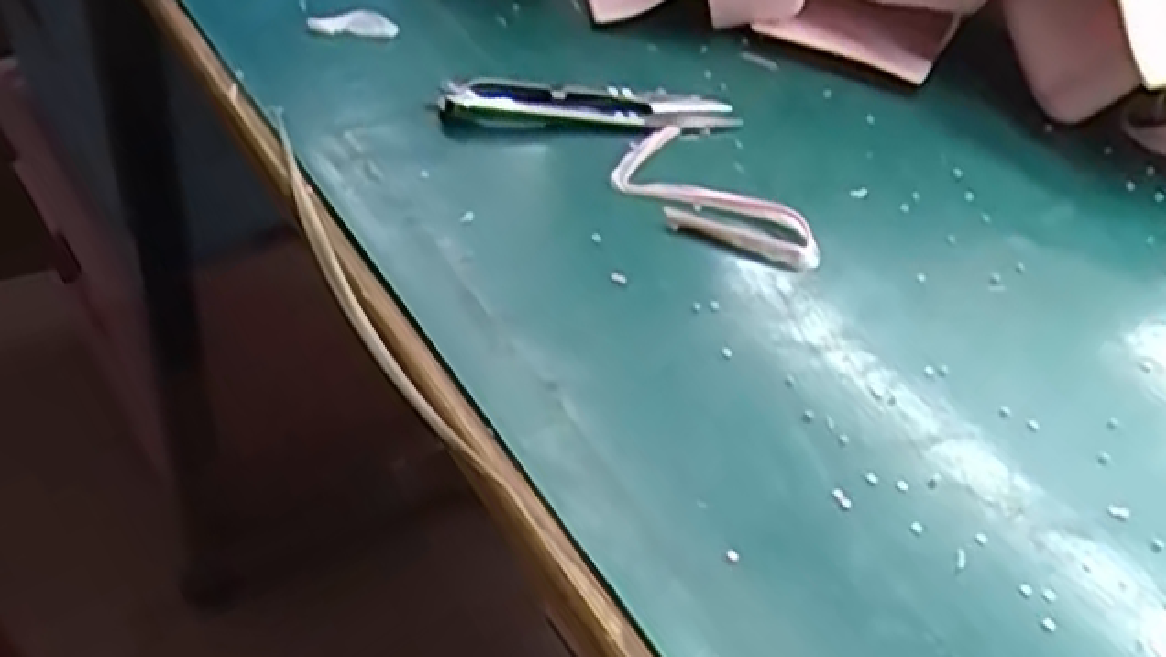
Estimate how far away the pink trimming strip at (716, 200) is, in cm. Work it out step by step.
Endpoints: (633, 145), (807, 270)
Real size ≈ 6.8 cm
Size in pixels = √((807 - 633)² + (270 - 145)²) = 214 px
Focal length ≈ 1140 px
Depth = focal length · real size / size in pixels = 1140 · 6.8 / 214 = 36.2 cm
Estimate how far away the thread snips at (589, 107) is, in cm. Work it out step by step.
Endpoints: (438, 97), (741, 120)
Real size ≈ 10.3 cm
Size in pixels = √((741 - 438)² + (120 - 97)²) = 304 px
Depth = focal length · real size / size in pixels = 1140 · 10.3 / 304 = 38.6 cm
